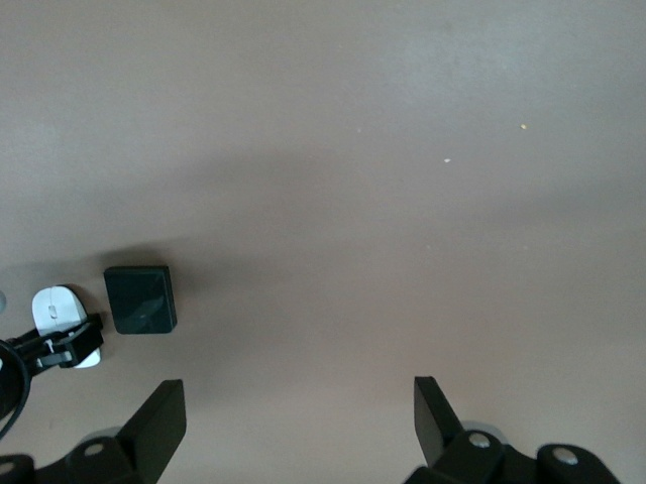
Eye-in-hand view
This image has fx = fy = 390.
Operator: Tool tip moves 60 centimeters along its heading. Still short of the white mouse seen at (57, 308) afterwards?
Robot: no
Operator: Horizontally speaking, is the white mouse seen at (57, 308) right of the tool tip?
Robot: no
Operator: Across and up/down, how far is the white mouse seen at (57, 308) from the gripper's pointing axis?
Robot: 30.5 centimeters to the left, then 5.1 centimeters down
